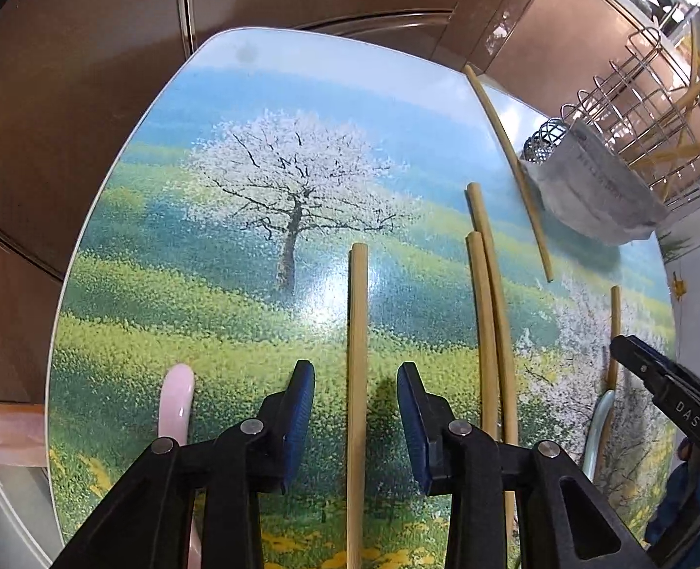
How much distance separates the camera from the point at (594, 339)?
about 17.0 cm
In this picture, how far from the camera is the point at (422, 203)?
about 16.9 cm
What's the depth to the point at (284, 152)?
about 16.1 cm
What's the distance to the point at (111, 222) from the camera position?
about 12.6 cm
